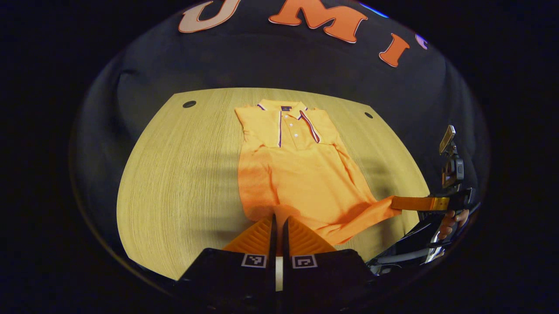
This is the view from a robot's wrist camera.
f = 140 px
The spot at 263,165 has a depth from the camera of 30.7 cm.
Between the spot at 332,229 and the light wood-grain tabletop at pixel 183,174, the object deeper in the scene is the light wood-grain tabletop at pixel 183,174.
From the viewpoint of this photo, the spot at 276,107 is 46.5 cm away.
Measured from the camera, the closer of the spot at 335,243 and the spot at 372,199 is the spot at 335,243.
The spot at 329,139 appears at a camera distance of 39.4 cm.
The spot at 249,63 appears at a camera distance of 44.1 cm.
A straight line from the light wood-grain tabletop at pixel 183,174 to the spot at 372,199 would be 45.6 cm long.
